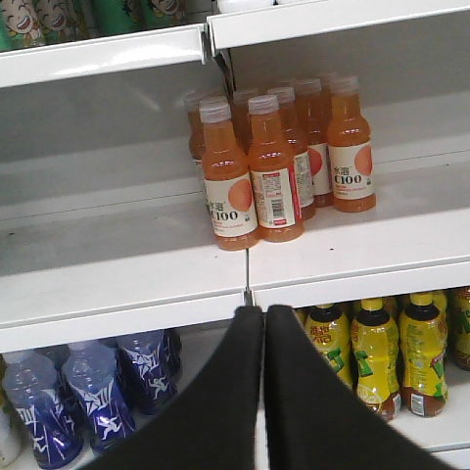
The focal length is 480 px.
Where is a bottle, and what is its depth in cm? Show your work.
Pixel: (270, 156)
Edges: (260, 95), (284, 240)
Span in the image = sqrt((284 - 260)**2 + (240 - 95)**2) = 147 px
Actual span ~ 19.7 cm
Depth = focal length * actual span / span in the image = 480 * 19.7 / 147 = 64.3 cm
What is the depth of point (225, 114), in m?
0.62
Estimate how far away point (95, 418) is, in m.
0.71
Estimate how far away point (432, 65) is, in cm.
81.4
